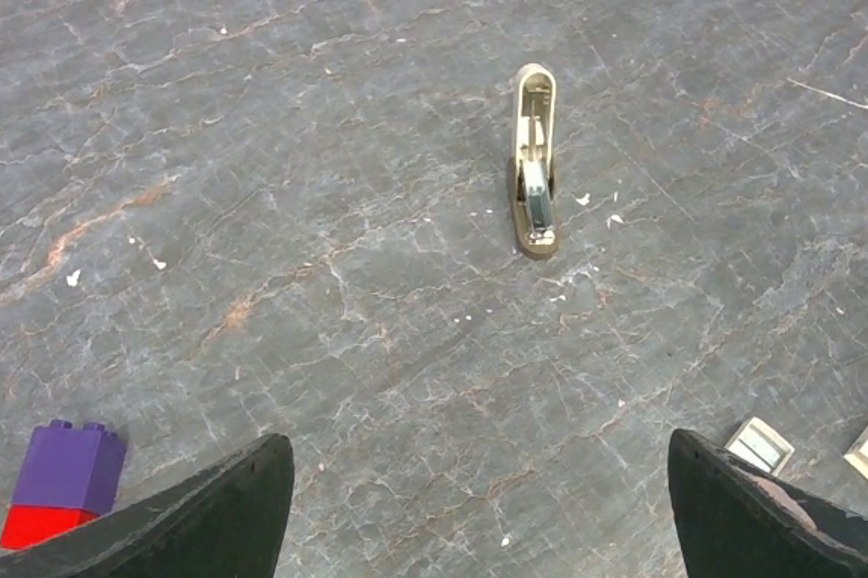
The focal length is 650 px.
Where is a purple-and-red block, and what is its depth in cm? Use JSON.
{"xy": [68, 479], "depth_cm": 30.4}
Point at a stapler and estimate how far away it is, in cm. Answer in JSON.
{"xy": [530, 172], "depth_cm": 40.7}
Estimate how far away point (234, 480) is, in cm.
11.4
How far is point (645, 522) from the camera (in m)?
0.361
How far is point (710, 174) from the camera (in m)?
0.454
